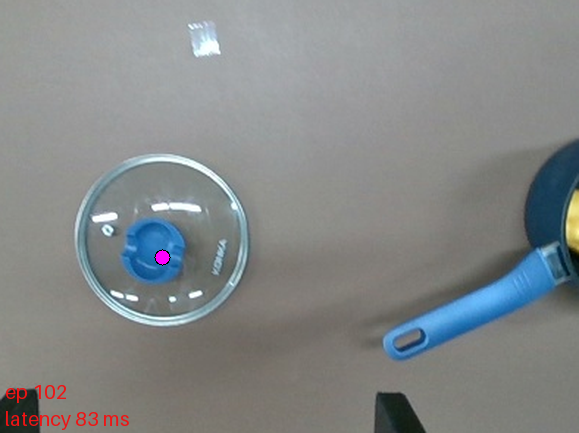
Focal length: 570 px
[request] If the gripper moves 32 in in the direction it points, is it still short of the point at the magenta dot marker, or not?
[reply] No.
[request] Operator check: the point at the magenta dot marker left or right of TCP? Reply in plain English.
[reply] Relative to the end effector, the point at the magenta dot marker falls on the left.
